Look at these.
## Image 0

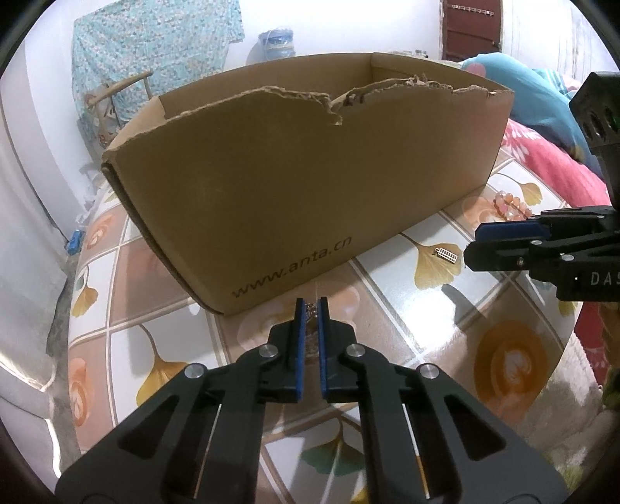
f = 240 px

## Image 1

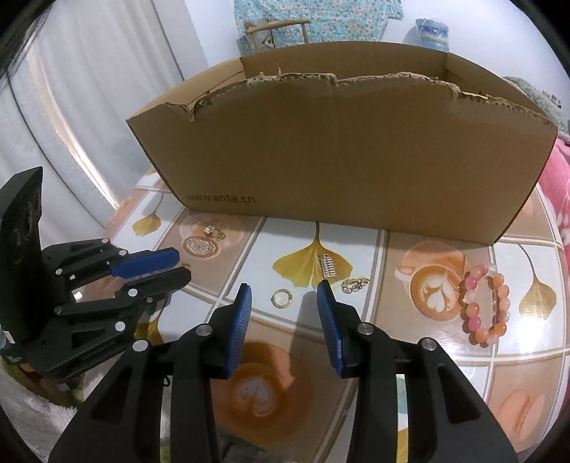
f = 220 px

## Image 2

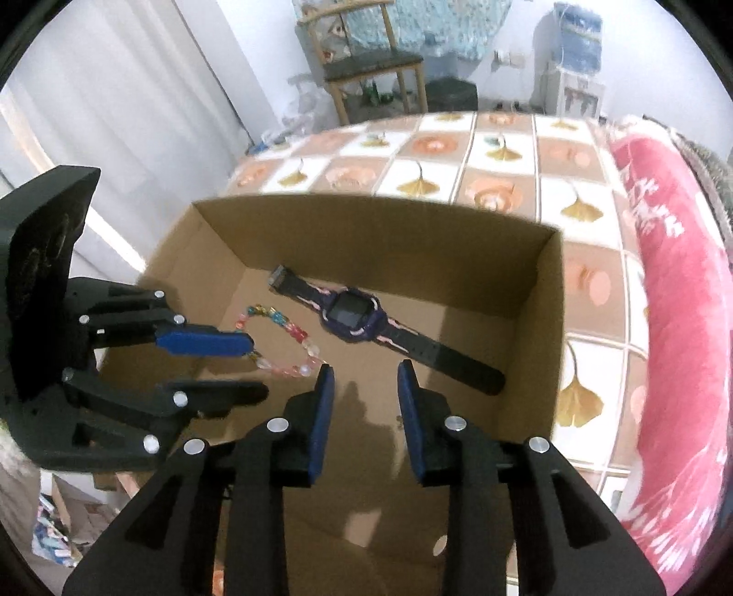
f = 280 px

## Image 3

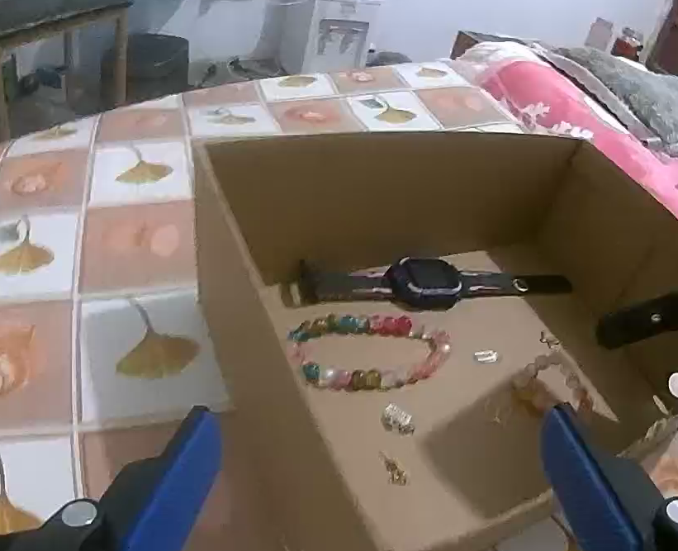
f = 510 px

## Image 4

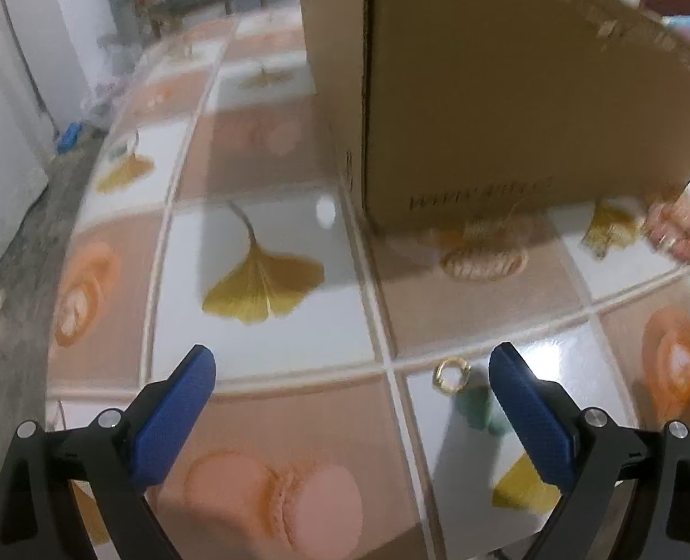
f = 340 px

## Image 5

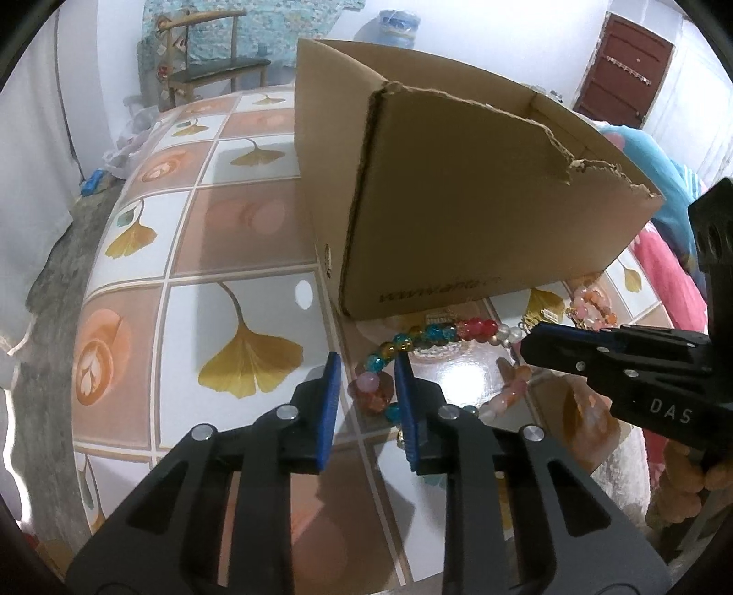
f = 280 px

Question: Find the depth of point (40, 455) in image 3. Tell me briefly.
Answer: 22 cm, roughly.

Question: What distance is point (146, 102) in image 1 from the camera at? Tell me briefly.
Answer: Depth: 101 cm.

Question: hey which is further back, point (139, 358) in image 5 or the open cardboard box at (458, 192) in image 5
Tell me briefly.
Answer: My answer is point (139, 358) in image 5.

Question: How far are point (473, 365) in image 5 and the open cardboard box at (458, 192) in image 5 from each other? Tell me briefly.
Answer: Around 10 cm.

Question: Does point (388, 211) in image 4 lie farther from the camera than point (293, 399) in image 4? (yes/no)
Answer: Yes

